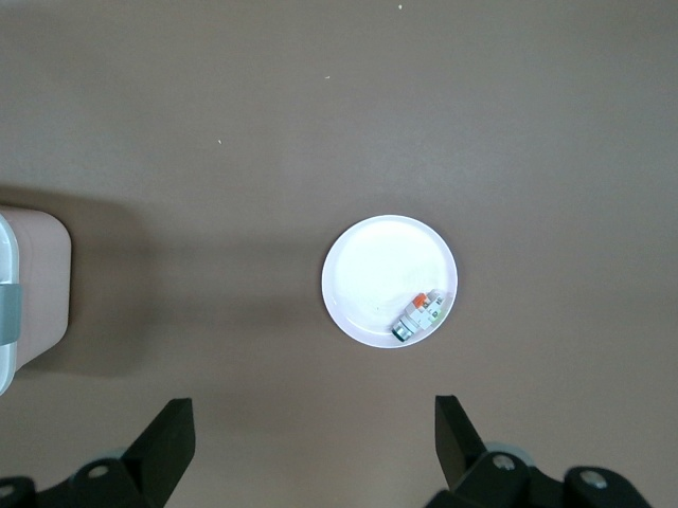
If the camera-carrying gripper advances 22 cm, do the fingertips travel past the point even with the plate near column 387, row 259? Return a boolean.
False
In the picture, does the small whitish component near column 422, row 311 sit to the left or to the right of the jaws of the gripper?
Right
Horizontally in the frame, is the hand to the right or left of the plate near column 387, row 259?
Left
